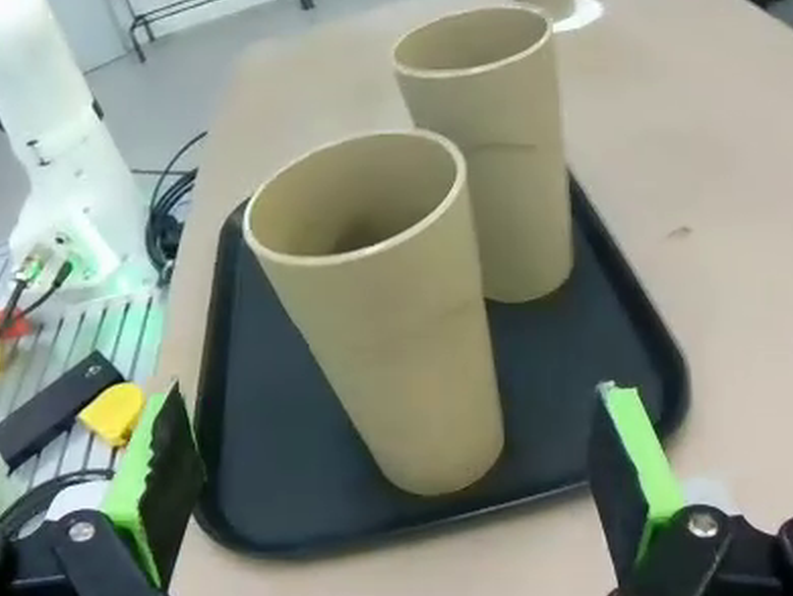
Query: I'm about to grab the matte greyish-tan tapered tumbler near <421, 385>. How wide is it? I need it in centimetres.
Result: Around 7.0 cm across.
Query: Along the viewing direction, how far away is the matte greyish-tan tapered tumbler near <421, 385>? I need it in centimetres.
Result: The depth is 28.4 cm.
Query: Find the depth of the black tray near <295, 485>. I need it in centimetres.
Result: Depth: 35.6 cm.
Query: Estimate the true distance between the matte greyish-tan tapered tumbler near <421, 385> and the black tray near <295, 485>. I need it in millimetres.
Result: About 118 mm.
